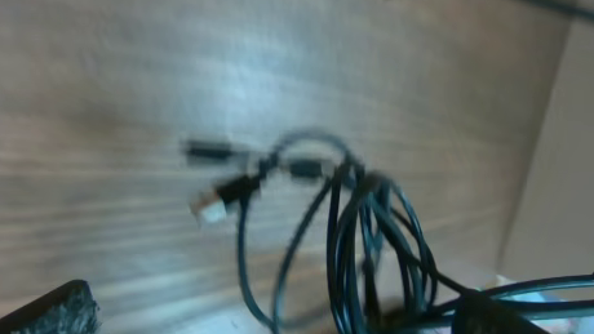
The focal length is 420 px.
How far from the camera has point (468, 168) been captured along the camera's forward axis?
0.61m

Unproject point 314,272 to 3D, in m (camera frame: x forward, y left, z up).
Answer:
(0.400, -0.016, -0.100)

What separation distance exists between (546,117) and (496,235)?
0.26 meters

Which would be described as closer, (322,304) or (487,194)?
(322,304)

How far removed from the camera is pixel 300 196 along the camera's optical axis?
0.35 meters

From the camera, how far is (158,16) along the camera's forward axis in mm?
223

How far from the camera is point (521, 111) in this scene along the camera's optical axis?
72.3 centimetres

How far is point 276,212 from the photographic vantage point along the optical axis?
0.34 m

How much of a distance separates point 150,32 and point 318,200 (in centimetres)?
19.0

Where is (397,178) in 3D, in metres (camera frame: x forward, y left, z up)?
(0.468, -0.110, -0.013)

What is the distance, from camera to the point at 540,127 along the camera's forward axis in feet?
2.74

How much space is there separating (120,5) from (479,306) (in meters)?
0.21

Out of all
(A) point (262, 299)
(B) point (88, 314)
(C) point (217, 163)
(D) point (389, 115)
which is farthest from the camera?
(D) point (389, 115)

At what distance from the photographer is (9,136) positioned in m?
0.19

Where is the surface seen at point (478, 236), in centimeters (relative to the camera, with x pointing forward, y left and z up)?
(73.5, -31.2, -12.0)

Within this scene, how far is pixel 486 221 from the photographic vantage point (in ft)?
2.43

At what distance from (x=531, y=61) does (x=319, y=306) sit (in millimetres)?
548

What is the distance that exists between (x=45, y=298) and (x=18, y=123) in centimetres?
14.6

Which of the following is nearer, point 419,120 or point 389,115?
point 389,115

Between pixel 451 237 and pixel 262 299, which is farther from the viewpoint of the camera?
pixel 451 237

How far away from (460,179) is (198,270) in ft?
1.44

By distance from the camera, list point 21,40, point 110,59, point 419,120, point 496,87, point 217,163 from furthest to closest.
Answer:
1. point 496,87
2. point 419,120
3. point 217,163
4. point 110,59
5. point 21,40

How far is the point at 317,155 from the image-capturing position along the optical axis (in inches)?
13.96
